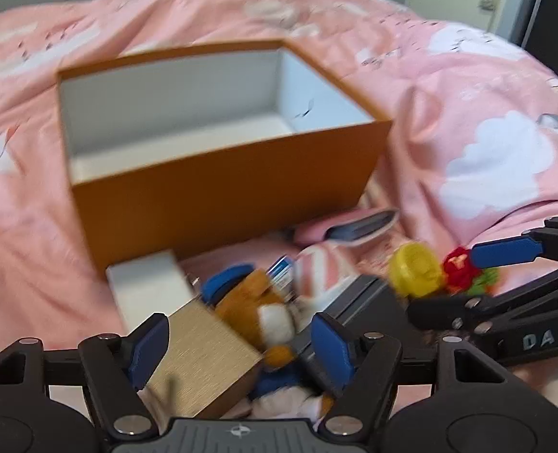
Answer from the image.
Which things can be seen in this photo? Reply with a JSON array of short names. ["open box", "white box", "tan box", "dark grey box", "plush toy", "yellow round object", "pink object", "red and green object", "patterned fabric", "black gripper"]
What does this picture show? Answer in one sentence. A black robotic gripper reaches towards a pile of small boxes, a plush toy and other colourful items beside an empty open box on pink patterned fabric.
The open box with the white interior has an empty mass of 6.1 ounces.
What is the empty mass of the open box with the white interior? 6.1 ounces
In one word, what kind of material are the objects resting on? Fabric
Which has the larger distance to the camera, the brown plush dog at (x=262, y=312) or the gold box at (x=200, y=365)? That's the brown plush dog.
